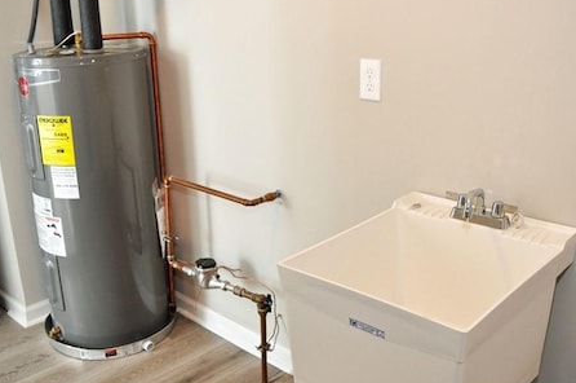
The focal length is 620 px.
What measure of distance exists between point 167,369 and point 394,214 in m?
1.17

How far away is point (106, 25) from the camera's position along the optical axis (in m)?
2.43

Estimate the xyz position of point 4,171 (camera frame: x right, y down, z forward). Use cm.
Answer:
(-110, -8, 243)

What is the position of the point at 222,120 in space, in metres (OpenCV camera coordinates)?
(-0.23, -0.25, 2.19)

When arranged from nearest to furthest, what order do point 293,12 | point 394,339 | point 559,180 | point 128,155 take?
1. point 394,339
2. point 559,180
3. point 293,12
4. point 128,155

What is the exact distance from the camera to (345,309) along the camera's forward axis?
1.21m

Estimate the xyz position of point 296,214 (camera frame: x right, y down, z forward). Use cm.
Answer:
(3, 8, 204)

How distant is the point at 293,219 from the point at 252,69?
0.51 metres

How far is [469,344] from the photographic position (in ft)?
3.46

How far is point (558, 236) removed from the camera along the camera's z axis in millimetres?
1387

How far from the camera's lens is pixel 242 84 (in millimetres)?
2070

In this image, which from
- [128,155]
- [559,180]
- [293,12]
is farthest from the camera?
[128,155]

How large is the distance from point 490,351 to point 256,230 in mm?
1172

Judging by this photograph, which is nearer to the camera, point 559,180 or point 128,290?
point 559,180

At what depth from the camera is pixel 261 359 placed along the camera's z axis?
2252mm

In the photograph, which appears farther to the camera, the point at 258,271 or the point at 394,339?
the point at 258,271

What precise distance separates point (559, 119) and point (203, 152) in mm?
1321

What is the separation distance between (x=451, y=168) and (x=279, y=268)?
583mm

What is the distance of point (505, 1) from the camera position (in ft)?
4.56

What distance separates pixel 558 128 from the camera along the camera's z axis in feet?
4.54

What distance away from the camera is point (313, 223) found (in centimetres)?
200

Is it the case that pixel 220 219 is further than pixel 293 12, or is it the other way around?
pixel 220 219

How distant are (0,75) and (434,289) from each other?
1782 millimetres
